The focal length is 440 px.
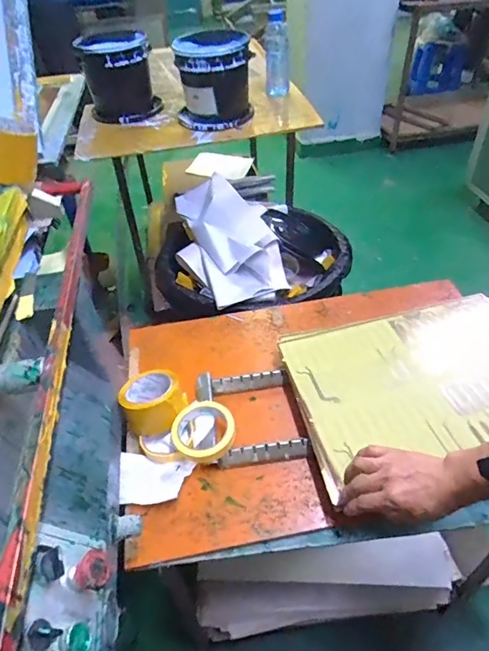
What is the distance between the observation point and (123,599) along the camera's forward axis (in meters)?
0.99

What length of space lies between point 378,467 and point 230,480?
0.777ft

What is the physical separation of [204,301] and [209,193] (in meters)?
0.29

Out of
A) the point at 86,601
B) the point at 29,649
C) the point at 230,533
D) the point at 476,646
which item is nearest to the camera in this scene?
the point at 29,649

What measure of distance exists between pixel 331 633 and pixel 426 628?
0.749 feet

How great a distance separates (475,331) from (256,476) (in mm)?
479

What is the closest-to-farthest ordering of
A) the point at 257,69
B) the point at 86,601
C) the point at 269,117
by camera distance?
the point at 86,601 → the point at 269,117 → the point at 257,69

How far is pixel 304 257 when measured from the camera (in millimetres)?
1217

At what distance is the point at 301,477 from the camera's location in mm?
675

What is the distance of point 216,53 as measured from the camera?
1118mm

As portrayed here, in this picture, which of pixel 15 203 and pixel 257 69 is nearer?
pixel 15 203

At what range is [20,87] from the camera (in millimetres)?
1052

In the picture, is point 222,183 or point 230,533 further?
point 222,183

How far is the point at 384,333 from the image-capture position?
32.55 inches

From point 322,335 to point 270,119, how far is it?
2.436 feet

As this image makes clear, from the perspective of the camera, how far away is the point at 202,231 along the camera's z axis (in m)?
1.18

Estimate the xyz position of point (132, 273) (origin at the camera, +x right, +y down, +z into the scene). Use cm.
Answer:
(-53.3, -24.6, 210.9)

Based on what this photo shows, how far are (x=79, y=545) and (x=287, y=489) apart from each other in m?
0.30

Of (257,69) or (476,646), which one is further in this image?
(257,69)

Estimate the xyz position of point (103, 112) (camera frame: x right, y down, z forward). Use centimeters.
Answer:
(-44.2, -66.9, 138.9)

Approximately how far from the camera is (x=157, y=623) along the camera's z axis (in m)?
1.00

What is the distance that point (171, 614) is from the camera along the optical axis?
1.01m

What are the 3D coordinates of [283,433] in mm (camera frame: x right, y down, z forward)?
(65, 179, 732)
